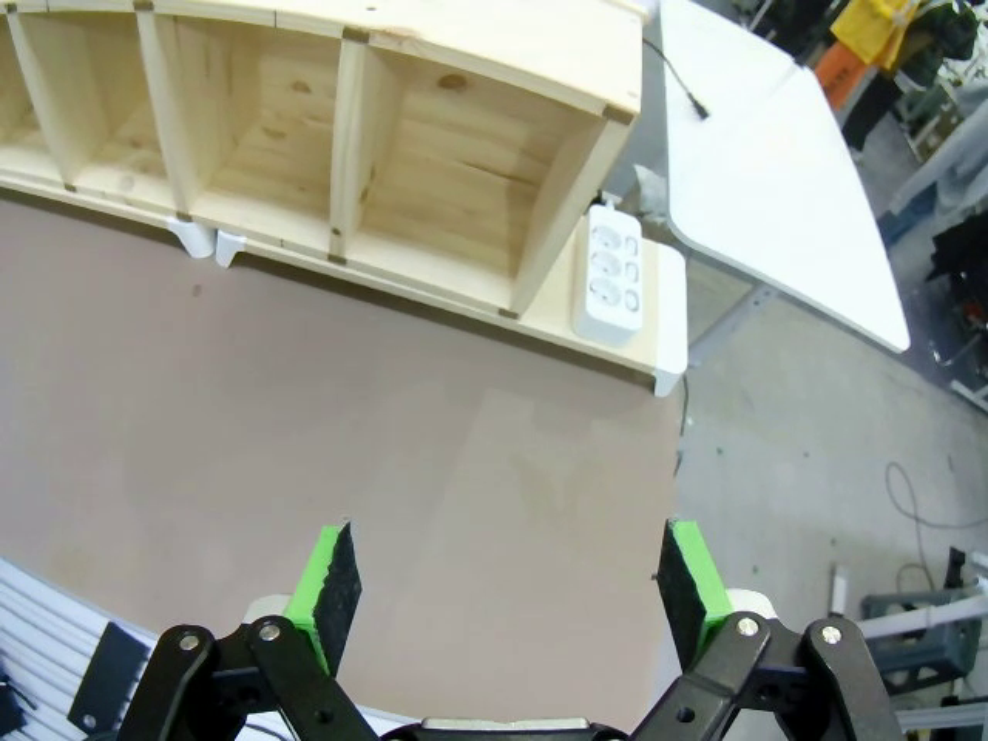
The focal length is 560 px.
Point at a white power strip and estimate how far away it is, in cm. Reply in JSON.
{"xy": [609, 300], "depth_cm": 59.5}
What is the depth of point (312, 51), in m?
0.525
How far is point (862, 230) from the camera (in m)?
1.063
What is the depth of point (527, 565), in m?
0.537
